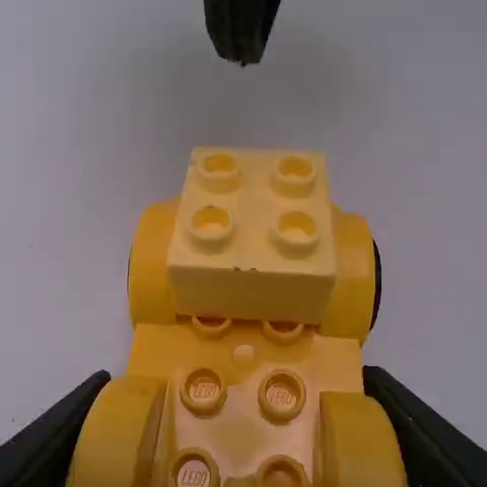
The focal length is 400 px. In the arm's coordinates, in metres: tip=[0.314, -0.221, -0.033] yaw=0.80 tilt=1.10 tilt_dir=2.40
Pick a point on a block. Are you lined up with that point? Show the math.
Block: at (252, 293)
Spot straight below the gripper: (237, 391)
Offset right in the image ≈ 0.004 m
Offset up in the image ≈ 0.010 m
Image right, in the arm's axes = (cos(yaw), sin(yaw)) = (cos(0.80), sin(0.80)) = (0.697, 0.717)
Image up, in the arm's axes = (-sin(yaw), cos(yaw)) = (-0.717, 0.697)
Move = offset right × image right + offset up × image up = 0.004 × (0.697, 0.717) + 0.010 × (-0.717, 0.697) = (-0.004, 0.010) m
Goal = tip + move = (0.314, -0.221) + (-0.004, 0.010) = (0.310, -0.211) m
Distance to move = √((-0.004)² + 0.010²) = 0.011 m
Lined up (within 0.02 m)? 0.011 < 0.02, so yes
